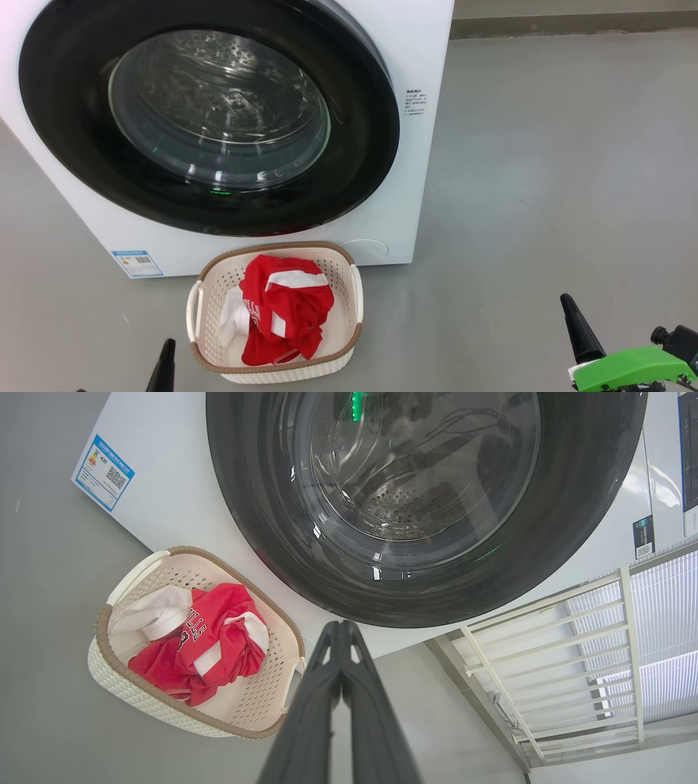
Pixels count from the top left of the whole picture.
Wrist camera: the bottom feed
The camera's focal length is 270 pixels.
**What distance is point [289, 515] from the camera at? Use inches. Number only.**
16.4

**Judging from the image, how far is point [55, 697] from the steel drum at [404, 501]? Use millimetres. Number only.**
548

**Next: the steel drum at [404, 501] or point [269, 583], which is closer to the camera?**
steel drum at [404, 501]

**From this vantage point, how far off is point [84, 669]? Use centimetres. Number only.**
35.5

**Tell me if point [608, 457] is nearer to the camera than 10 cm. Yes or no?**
no

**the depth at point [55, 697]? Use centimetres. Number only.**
32.0

